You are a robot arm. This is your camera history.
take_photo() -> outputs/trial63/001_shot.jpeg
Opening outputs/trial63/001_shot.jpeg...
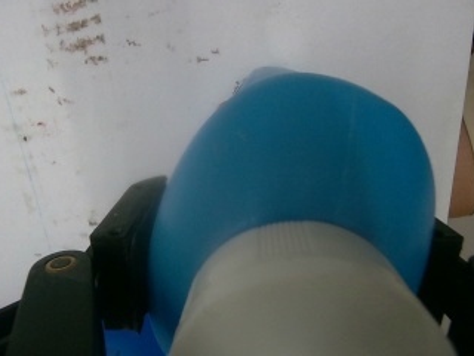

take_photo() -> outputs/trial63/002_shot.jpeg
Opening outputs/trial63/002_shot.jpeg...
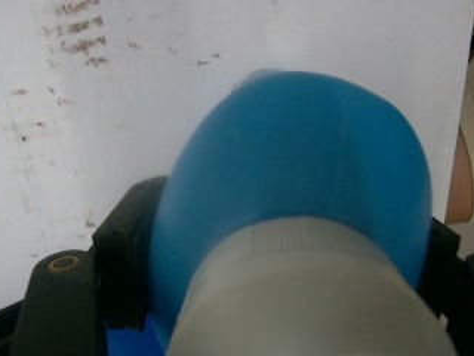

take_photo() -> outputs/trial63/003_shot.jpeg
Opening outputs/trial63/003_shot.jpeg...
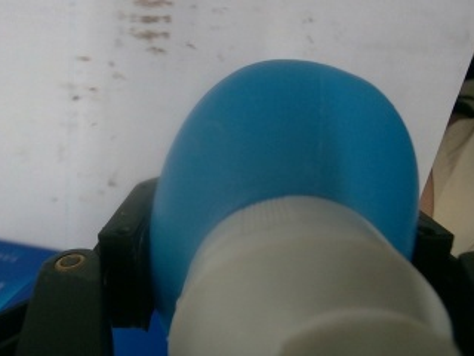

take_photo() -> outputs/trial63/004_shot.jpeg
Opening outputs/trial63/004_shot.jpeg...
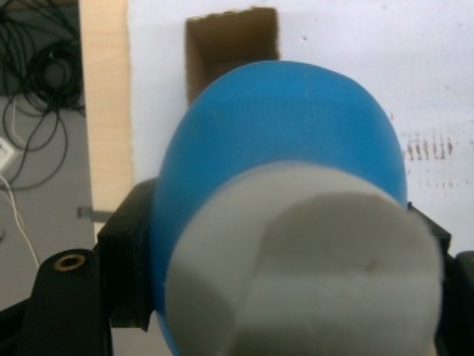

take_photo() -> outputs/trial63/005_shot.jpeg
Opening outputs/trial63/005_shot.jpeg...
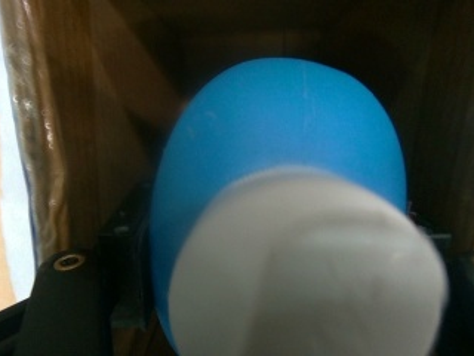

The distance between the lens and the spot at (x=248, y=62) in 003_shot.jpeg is 23.5 cm.
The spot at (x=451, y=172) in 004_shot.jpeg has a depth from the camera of 47.5 cm.
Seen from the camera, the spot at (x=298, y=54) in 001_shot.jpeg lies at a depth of 19.1 cm.
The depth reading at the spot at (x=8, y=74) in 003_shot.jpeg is 24.4 cm.
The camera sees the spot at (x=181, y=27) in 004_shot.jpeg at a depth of 49.3 cm.
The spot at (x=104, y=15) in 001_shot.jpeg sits 18.7 cm from the camera.
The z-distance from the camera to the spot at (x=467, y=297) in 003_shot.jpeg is 7.5 cm.
